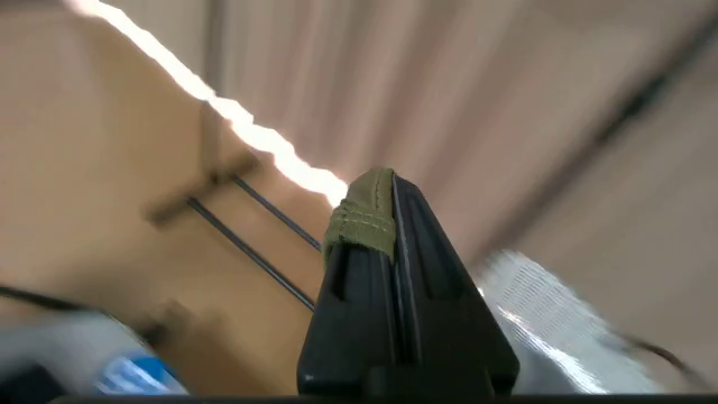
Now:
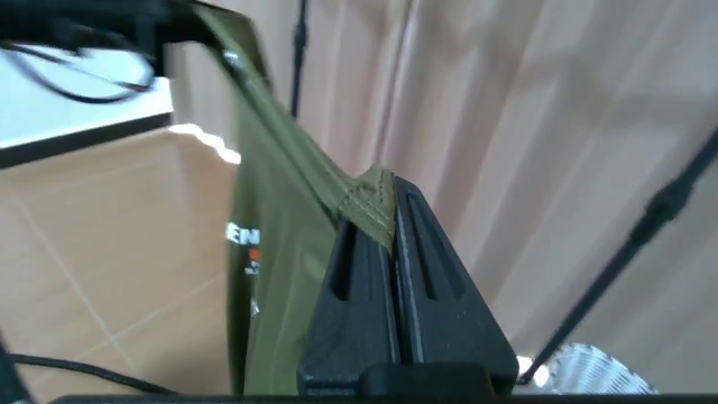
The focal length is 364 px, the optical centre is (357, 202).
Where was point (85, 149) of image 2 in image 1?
out of view
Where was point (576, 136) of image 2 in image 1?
[546, 35]
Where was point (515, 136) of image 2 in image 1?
[481, 31]
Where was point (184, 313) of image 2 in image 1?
[91, 217]
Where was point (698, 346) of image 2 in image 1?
[612, 260]
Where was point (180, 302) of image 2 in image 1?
[84, 204]
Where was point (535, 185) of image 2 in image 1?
[494, 92]
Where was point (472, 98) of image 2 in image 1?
out of view
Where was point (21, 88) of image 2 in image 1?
out of view
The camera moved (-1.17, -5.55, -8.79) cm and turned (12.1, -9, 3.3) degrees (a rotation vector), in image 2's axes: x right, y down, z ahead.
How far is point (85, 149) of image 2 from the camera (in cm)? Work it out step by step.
In image 1: out of view, so can't triangulate
Depth by eye ≈ 161.9 cm
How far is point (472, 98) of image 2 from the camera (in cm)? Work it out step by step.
In image 1: out of view, so can't triangulate
Depth by eye ≈ 80.9 cm
